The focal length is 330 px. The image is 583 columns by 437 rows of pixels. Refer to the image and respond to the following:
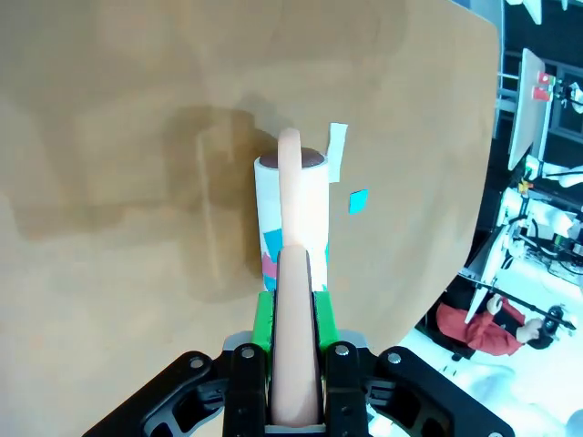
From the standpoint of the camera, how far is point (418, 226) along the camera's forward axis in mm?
442

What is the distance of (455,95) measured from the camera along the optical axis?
1.320 feet

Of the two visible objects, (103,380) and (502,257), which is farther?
(502,257)

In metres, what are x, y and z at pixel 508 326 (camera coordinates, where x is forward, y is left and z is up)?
(1.940, -1.565, -0.741)

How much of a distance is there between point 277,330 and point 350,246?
0.218m

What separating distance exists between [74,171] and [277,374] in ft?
0.412

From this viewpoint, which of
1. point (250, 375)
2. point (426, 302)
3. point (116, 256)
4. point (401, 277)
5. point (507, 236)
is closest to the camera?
point (250, 375)

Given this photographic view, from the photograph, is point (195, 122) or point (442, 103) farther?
point (442, 103)

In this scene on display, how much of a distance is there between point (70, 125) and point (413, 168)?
349mm

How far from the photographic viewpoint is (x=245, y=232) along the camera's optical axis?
8.69 inches

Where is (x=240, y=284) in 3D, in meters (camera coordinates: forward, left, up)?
(0.235, 0.036, -0.044)

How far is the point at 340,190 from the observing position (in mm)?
279

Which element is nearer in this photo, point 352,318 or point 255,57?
point 255,57

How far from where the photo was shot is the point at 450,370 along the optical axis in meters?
0.694

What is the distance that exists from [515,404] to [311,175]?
803 mm

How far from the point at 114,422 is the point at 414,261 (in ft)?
1.545

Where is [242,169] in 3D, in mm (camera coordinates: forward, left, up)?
(202, 30, 33)

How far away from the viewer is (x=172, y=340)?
0.206 meters

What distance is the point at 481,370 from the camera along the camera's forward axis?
0.687m

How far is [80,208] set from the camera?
0.139 m

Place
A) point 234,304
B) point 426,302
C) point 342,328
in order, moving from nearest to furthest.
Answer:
point 234,304
point 342,328
point 426,302

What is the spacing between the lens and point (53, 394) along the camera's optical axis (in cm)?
15.1

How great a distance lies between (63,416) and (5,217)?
0.470 feet
